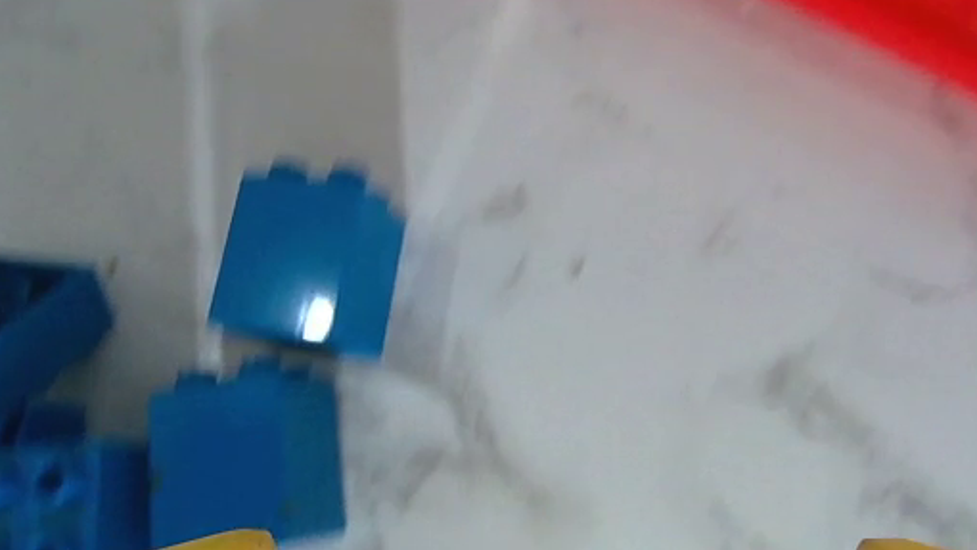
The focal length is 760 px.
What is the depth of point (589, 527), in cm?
18.3
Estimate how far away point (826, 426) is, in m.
0.18
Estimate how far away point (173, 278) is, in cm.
21.3
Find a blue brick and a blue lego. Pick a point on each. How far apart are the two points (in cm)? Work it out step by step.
Blue brick: pixel (27, 320), depth ≈ 18.1 cm
Blue lego: pixel (313, 248), depth ≈ 17.5 cm
Offset in the image plane ≈ 7.4 cm
Depth offset = 18.1 - 17.5 = 0.6 cm
Distance = √(offset in the image plane² + depth offset²) = √(7.4² + 0.6²) = 7.4 cm
